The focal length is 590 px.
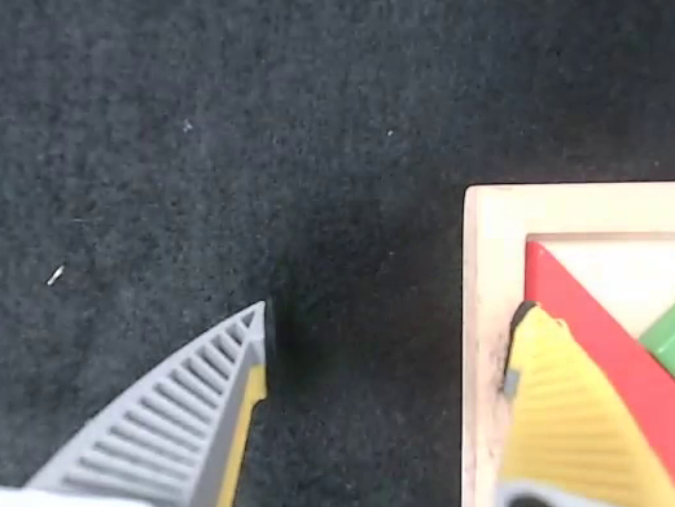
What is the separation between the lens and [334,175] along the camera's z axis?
121mm

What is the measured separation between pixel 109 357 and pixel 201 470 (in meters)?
0.050

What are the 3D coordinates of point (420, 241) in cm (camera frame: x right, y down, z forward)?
(1.7, -0.2, 12.6)

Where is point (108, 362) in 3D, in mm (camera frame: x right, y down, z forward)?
(-48, 23, 123)

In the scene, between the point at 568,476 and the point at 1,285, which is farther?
the point at 1,285

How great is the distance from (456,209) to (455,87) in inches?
0.98

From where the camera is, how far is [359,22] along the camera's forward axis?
117mm

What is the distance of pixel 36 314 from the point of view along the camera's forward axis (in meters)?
0.120

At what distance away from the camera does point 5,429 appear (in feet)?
0.406

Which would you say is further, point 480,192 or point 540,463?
point 480,192

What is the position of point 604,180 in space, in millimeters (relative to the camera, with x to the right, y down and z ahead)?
(56, -15, 127)

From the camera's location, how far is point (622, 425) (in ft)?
0.299

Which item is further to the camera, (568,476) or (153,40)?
(153,40)

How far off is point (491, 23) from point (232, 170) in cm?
6.0

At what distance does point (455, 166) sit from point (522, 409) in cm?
5.1

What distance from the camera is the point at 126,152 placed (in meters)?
0.117

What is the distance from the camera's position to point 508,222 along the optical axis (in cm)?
11.9

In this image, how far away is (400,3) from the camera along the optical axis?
4.61 inches

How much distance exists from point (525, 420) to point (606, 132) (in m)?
0.066

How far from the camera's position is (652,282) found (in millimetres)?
129

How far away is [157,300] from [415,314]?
2.16 inches
